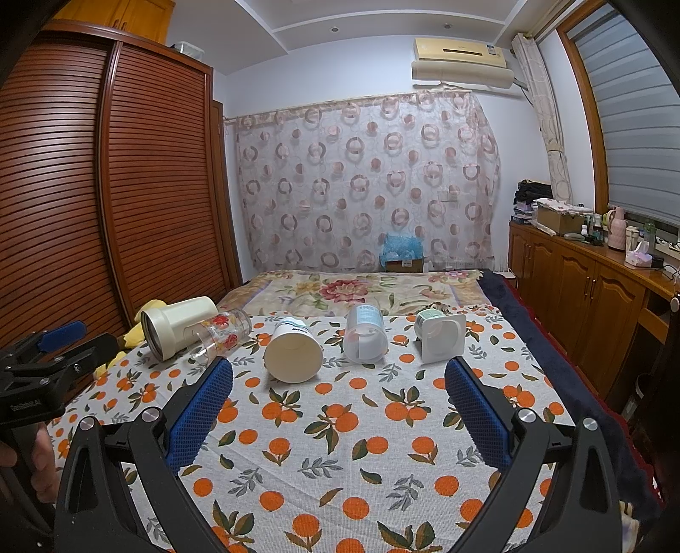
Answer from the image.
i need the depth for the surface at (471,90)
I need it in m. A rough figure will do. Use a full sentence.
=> Along the camera's viewing axis, the surface at (471,90) is 1.55 m out.
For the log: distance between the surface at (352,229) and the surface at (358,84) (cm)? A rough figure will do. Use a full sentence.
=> As the crow flies, the surface at (352,229) to the surface at (358,84) is 134 cm.
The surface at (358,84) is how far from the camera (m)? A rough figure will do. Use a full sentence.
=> The surface at (358,84) has a depth from the camera of 1.77 m.
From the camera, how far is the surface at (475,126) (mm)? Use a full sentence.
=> The surface at (475,126) lies at roughly 1667 mm from the camera.
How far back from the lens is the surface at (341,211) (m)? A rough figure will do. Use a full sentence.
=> From the lens, the surface at (341,211) is about 2.18 m away.
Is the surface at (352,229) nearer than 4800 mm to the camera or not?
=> Yes.
